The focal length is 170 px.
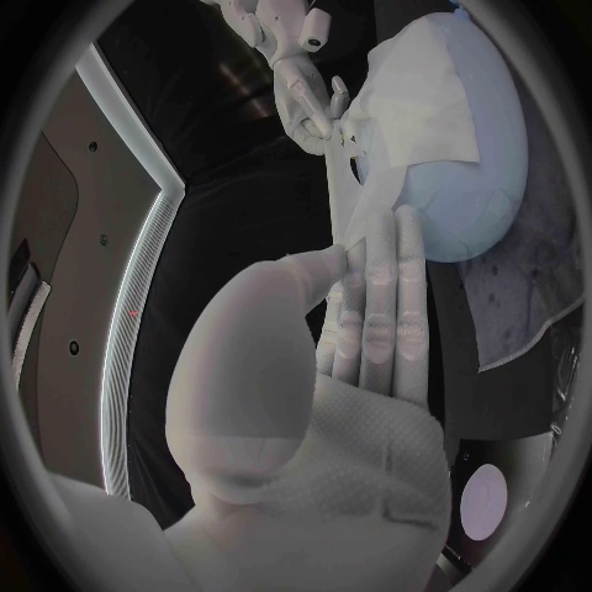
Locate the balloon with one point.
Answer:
(474, 185)

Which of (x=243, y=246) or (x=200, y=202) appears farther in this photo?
(x=200, y=202)

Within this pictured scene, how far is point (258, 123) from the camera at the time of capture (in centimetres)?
88.7

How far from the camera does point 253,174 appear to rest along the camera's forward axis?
101.1 centimetres

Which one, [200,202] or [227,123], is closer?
[227,123]

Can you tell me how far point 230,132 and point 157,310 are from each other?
116.5cm

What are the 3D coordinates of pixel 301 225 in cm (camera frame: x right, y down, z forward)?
(1.5, -28.4, 79.2)

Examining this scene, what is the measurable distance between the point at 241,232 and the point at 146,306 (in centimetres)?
100.5

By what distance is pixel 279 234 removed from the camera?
2.670ft

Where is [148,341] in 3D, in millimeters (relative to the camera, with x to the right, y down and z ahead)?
(-1120, 259, 950)

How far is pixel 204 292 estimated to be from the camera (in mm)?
873

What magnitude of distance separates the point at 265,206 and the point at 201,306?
0.58 metres

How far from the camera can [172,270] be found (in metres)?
1.03

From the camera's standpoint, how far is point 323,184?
2.671ft

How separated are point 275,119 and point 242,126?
0.793 feet

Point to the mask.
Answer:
(413, 104)

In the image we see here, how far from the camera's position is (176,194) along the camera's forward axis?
1.20 meters

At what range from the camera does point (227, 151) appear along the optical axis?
3.422 feet
